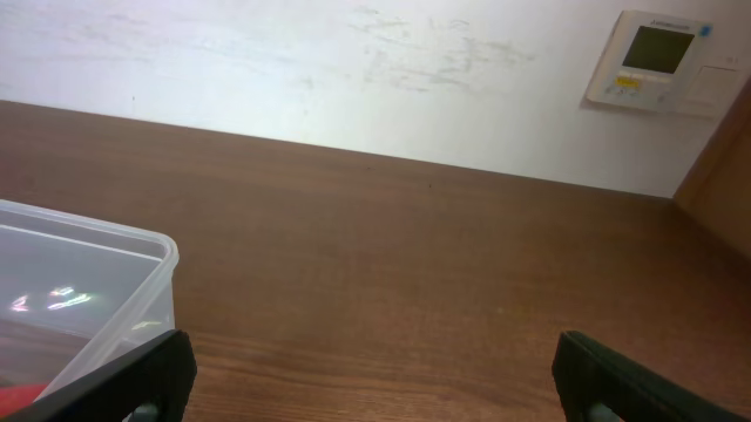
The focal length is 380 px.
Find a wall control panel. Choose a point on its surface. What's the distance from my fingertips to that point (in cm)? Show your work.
Where the fingertips would meet: at (371, 349), depth ≈ 9.5 cm
Wall control panel: at (657, 59), depth ≈ 54.1 cm
Ahead = object depth - fingertip depth = 54.1 - 9.5 = 44.6 cm
Right of the fingertips ≈ 41.0 cm
Down from the fingertips ≈ -25.1 cm
Total distance = sqrt(ahead^2 + right^2 + down^2) = sqrt(44.6^2 + 41.0^2 + (-25.1)^2) = 65.6 cm
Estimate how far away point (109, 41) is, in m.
0.544
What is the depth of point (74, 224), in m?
0.222
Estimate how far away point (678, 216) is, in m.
0.612
